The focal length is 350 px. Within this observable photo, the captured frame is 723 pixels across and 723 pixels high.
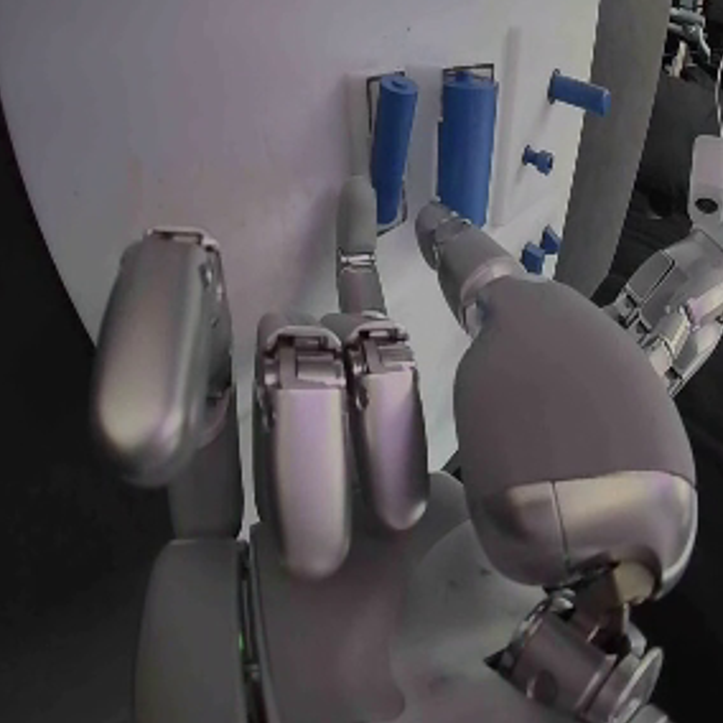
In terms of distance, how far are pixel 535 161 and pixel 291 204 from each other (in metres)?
0.17

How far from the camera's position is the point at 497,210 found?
20.9cm

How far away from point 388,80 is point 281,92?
1.51 inches

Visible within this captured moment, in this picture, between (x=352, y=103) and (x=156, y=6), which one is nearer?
(x=156, y=6)

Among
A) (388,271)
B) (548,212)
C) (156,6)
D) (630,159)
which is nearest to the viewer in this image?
(156,6)

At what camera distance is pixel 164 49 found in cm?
7.4

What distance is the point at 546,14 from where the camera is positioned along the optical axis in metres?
0.15

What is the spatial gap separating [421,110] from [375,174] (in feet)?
0.10

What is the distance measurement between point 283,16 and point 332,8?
0.064ft

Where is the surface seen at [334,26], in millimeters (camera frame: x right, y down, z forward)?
(-14, -94, 99)

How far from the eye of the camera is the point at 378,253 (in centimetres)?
16.3

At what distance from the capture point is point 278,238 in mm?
128

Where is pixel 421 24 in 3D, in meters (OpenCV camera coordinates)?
(0.022, -0.115, 0.115)

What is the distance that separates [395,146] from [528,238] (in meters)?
0.19

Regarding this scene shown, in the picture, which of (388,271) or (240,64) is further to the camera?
(388,271)

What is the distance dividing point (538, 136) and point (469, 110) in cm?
12.2

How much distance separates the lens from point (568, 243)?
0.35m

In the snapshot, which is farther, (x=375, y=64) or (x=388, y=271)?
(x=388, y=271)

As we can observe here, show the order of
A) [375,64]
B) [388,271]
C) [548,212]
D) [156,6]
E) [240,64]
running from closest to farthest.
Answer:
[156,6]
[240,64]
[375,64]
[388,271]
[548,212]

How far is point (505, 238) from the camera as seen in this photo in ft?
0.75

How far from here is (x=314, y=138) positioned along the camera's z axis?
11.7 centimetres

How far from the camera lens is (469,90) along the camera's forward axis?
114 millimetres

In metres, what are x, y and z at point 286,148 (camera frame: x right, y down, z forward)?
(-0.029, -0.060, 0.113)
